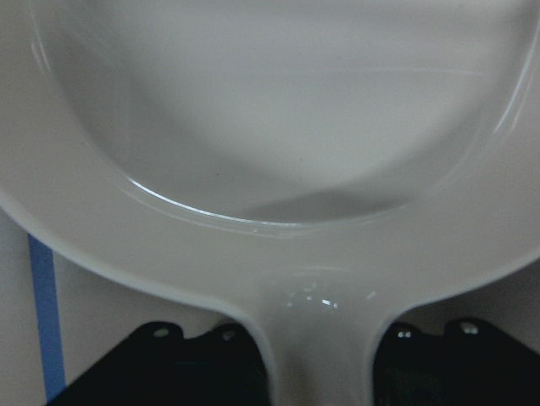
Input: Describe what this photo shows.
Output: A glossy, pale white or grey dish with a rounded rim and a handle fills most of the view. The handle points down between two dark gripper parts at the bottom edge. Behind it is a light surface with a blue stripe on the left, and the lighting is dim.
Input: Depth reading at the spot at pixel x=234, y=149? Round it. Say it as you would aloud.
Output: Sixteen centimetres
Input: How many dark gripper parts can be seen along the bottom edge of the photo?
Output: There are two dark gripper parts, one on each side of the pale handle.
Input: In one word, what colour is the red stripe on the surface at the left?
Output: Blue
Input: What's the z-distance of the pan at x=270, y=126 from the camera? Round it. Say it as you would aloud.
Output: Sixteen centimetres
